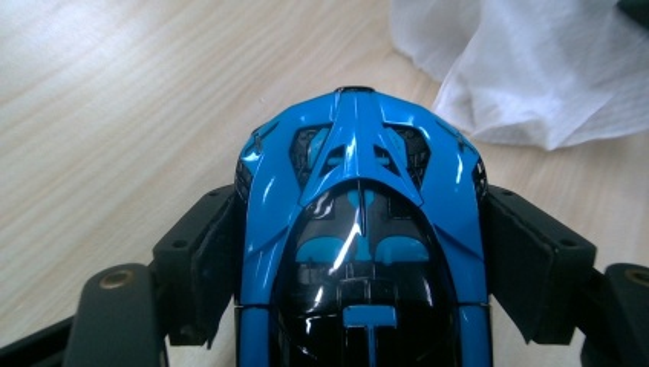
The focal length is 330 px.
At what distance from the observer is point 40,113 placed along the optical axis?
0.478 feet

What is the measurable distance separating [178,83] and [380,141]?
4.72 inches

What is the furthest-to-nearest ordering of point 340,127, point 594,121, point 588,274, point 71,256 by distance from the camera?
1. point 594,121
2. point 71,256
3. point 340,127
4. point 588,274

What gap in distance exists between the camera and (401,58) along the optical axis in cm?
17.7

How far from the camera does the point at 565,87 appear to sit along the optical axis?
146 millimetres

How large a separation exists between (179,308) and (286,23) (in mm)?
163

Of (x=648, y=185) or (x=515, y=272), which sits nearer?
(x=515, y=272)

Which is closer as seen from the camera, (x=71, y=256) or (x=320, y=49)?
(x=71, y=256)

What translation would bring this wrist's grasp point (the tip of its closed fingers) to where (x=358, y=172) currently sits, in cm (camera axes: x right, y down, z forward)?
(-0.2, -1.0, -3.6)

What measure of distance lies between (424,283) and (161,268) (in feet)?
0.175

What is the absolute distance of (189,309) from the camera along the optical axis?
6.5 centimetres

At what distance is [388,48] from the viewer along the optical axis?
17.9cm

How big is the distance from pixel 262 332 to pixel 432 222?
0.044 metres

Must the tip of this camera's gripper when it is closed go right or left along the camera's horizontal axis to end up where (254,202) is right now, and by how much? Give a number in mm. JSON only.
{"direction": "left", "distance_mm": 26}

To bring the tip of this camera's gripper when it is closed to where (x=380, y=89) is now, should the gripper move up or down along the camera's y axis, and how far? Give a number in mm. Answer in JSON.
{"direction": "up", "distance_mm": 55}

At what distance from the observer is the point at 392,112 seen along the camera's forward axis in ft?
0.279

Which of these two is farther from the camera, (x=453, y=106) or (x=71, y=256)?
(x=453, y=106)

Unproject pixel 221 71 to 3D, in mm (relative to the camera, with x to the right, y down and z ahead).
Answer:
(-51, -56, 164)

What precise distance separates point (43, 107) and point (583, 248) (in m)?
0.199

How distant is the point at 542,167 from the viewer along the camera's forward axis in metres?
0.154

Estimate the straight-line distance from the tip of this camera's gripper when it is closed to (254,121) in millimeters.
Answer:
67

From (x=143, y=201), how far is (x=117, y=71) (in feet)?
0.237

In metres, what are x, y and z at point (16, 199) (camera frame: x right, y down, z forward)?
(-0.121, 0.006, 0.129)

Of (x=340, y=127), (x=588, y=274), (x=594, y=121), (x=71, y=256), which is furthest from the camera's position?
(x=594, y=121)

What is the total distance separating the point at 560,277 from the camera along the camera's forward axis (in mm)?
62

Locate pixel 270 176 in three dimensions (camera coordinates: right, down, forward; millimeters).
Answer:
(-13, -2, 78)

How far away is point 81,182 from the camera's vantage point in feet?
0.438
